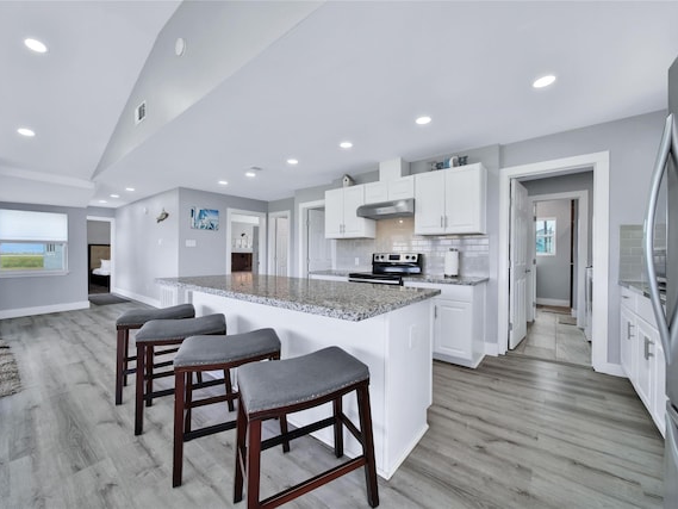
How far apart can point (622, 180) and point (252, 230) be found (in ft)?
28.1

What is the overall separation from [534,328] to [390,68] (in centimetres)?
405

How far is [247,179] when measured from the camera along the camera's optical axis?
15.0 ft

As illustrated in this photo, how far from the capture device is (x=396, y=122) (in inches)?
99.2

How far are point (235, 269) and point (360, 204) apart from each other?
19.4 ft

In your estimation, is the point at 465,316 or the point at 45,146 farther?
the point at 45,146

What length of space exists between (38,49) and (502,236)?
4.27 metres

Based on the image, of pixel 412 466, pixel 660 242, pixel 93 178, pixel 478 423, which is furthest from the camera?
pixel 93 178

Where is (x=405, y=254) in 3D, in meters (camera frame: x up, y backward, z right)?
(0.00, -3.64, 0.88)

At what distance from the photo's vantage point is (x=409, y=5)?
1.31 metres

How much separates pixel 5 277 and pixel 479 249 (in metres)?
7.62

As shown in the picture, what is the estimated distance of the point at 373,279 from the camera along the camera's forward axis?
3283mm

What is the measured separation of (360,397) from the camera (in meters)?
1.18

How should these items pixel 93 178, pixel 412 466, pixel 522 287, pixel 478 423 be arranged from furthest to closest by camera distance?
pixel 93 178
pixel 522 287
pixel 478 423
pixel 412 466

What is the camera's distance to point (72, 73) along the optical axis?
8.43 feet

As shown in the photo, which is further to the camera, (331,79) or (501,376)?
(501,376)

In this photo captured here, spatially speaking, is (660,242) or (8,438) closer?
(8,438)

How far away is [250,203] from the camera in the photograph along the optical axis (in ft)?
20.1

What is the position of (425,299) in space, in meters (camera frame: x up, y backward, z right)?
(-0.25, -1.57, 0.50)

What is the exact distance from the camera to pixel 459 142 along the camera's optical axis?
9.66 ft

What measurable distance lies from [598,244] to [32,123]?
5756mm

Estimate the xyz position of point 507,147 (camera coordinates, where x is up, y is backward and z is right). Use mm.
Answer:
(1160, -2972, 1832)

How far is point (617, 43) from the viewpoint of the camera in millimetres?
1494
